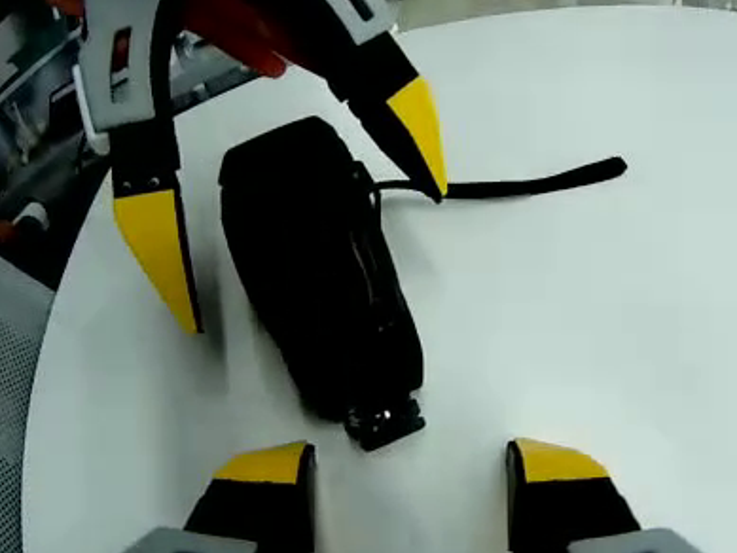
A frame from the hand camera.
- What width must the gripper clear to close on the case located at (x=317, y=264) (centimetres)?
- Roughly 4.4 cm.
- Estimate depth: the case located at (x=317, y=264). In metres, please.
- It's roughly 0.109 m from the lens.
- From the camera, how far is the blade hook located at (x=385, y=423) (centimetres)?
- Depth: 12.7 cm.
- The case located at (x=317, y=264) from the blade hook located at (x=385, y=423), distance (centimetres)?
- ~6.0 cm
